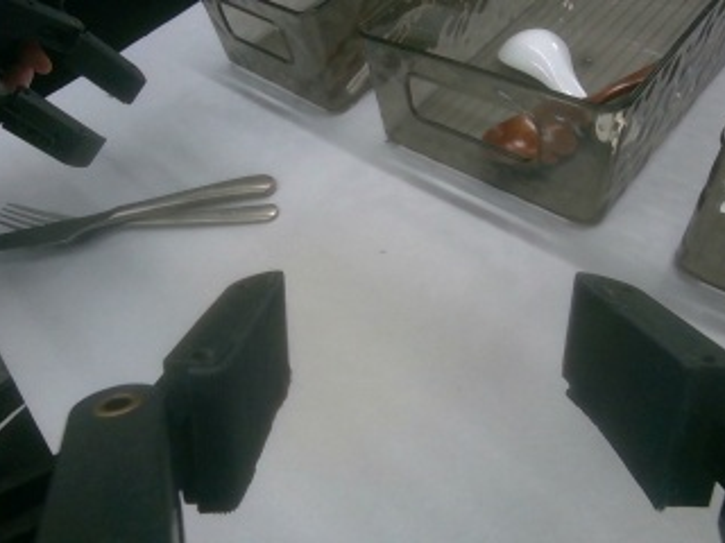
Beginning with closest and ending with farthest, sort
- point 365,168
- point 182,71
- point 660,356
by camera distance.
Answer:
point 660,356 → point 365,168 → point 182,71

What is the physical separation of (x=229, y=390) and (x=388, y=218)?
0.755 ft

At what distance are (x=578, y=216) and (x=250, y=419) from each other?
0.730 ft

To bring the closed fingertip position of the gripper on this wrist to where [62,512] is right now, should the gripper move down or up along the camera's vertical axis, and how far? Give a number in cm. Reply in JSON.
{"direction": "down", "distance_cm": 1.7}

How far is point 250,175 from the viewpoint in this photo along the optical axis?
1.124ft

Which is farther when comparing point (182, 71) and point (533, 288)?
point (182, 71)

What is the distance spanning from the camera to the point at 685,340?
0.070 metres

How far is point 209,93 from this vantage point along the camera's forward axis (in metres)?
0.414

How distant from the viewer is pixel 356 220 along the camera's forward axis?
0.295 metres

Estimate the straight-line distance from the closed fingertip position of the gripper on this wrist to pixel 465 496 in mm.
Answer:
121

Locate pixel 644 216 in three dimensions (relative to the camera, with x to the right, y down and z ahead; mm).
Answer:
(147, -29, 250)

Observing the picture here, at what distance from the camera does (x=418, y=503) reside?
198mm

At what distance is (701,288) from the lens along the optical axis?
220mm

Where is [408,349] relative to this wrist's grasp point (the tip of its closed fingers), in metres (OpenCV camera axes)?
(0.009, 0.031, 0.126)

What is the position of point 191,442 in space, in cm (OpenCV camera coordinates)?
(-2.4, 2.4, 6.9)

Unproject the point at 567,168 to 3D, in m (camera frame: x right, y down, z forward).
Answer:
(0.098, -0.049, 0.231)

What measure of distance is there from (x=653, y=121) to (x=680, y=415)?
0.216 meters

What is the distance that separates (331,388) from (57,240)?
0.219 metres

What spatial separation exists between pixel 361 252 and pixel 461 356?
0.086 metres

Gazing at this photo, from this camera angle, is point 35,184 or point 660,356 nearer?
point 660,356

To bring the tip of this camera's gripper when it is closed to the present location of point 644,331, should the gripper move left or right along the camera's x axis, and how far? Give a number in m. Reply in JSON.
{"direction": "right", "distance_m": 0.030}

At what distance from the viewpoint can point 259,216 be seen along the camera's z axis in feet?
1.031

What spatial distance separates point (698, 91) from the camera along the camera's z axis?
0.917 feet

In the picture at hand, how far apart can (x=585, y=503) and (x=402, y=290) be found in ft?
0.415

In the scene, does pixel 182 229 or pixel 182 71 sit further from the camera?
pixel 182 71

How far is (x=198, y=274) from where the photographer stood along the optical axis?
299mm

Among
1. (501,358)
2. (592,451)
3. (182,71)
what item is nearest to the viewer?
(592,451)
